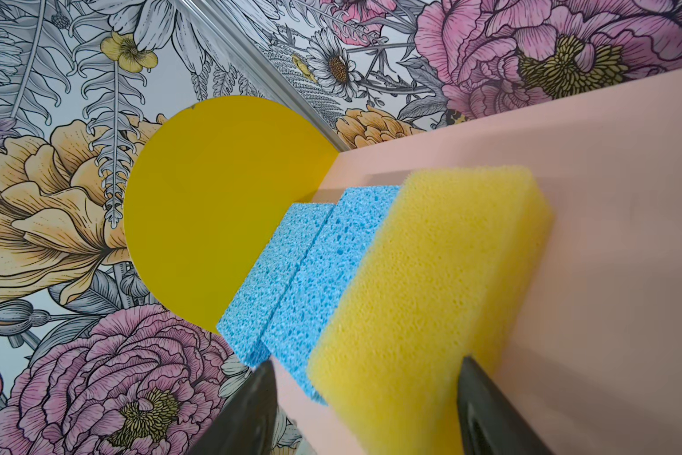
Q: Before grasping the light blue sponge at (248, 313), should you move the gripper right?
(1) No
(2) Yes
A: 1
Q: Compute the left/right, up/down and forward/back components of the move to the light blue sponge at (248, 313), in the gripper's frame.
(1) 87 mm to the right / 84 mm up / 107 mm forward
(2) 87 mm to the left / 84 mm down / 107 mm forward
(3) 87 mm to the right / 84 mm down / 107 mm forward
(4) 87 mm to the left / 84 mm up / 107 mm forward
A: 2
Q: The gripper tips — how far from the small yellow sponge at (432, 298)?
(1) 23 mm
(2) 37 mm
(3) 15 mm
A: 2
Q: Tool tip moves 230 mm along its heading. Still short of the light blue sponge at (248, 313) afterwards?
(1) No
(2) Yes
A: 1
